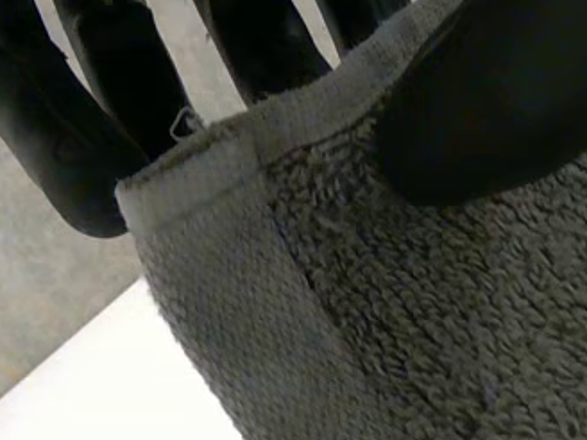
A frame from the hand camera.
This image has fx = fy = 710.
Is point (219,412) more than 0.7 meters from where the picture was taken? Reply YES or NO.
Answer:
NO
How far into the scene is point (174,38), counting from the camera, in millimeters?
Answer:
About 486 millimeters
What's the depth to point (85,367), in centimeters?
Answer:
About 44.8 centimeters
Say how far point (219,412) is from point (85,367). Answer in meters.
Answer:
About 0.189 meters
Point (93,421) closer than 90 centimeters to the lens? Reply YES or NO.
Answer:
YES
